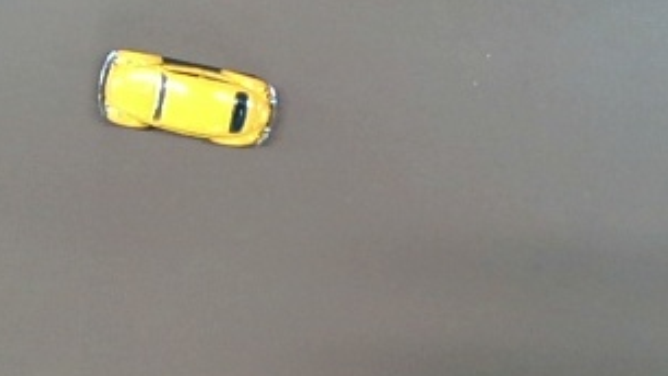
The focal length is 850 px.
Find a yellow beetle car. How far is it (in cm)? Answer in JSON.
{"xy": [223, 108], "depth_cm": 52.2}
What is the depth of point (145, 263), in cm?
57.8
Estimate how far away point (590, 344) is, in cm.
58.6
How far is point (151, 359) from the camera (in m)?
0.593
